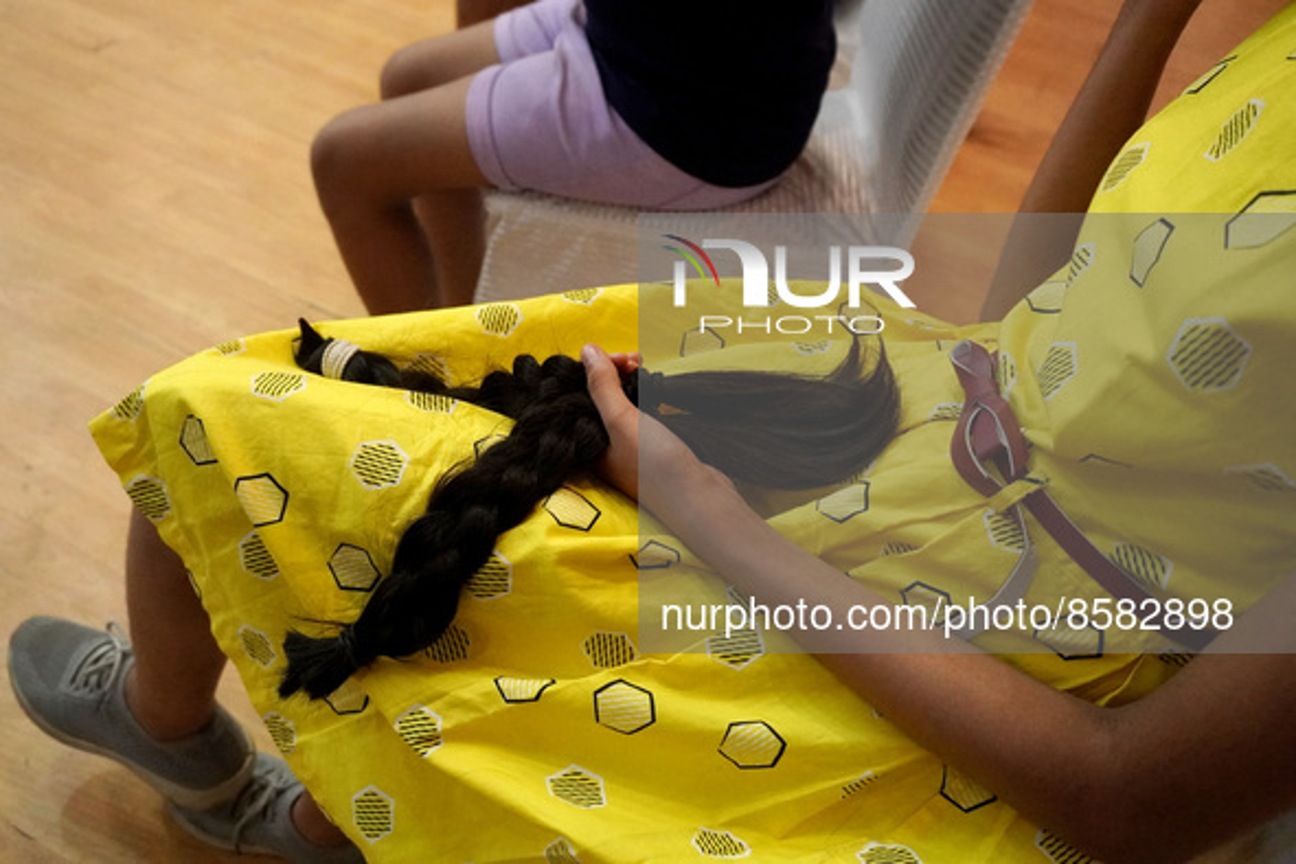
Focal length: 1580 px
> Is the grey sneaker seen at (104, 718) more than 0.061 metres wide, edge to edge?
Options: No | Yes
Yes
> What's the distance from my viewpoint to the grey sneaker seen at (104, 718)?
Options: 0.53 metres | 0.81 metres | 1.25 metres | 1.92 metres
1.25 metres
